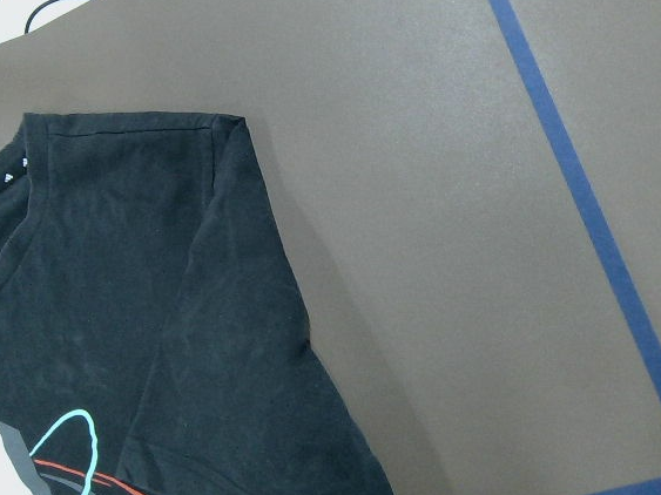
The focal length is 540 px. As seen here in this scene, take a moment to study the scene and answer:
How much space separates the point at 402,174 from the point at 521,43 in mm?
98

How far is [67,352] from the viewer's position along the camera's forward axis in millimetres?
347

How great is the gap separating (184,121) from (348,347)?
7.02 inches

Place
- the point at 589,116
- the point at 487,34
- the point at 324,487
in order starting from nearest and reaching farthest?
the point at 324,487 < the point at 589,116 < the point at 487,34

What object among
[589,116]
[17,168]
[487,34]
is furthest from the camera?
[17,168]

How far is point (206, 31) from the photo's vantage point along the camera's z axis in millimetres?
362

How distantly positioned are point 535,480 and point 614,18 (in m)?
0.245

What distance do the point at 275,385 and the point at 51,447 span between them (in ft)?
0.553

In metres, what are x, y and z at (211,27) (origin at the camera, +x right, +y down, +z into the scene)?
(-0.080, -0.149, 0.361)

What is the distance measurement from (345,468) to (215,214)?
6.35 inches

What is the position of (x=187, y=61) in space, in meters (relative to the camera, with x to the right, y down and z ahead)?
(-0.097, -0.126, 0.362)

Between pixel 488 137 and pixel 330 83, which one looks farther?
pixel 330 83

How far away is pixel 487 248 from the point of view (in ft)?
0.963

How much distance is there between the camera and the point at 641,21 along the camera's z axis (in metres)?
0.290

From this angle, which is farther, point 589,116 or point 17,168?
point 17,168

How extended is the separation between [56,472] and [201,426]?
10.9 cm

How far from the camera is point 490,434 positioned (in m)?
0.279

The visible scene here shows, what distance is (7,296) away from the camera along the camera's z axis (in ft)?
1.193

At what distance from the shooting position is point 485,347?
0.938 feet

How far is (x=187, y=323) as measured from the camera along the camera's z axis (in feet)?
1.057

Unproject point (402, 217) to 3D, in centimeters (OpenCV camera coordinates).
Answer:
(4.0, -1.7, 30.8)

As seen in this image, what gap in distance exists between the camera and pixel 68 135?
14.32 inches

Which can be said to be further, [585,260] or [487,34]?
[487,34]
